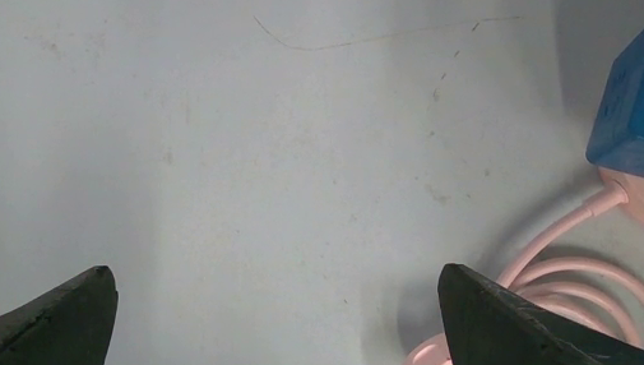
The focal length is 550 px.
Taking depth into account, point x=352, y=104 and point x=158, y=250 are 15 cm apart.
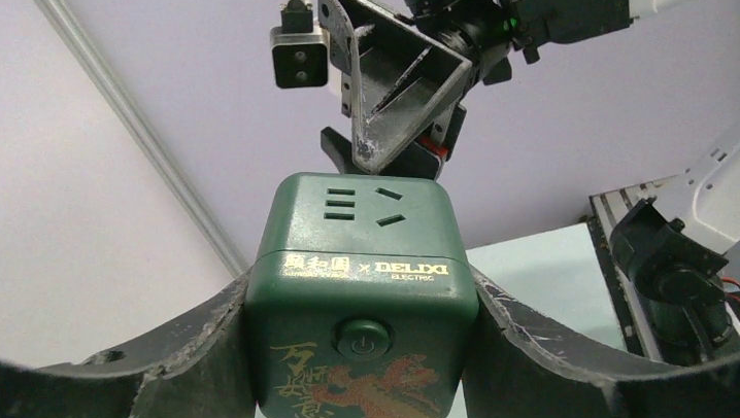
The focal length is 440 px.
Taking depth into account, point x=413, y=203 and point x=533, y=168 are 66 cm apart.
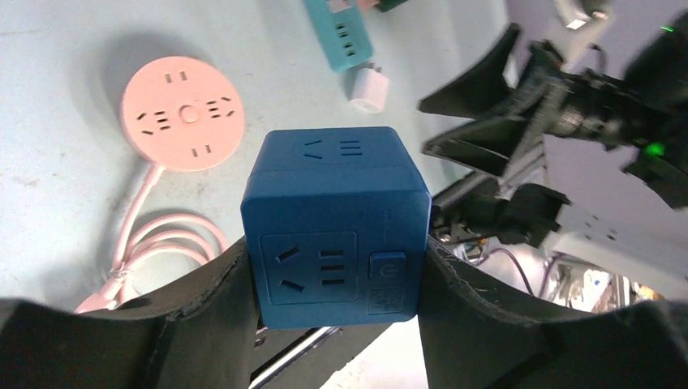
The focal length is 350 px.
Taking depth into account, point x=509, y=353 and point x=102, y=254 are 34 cm apart.
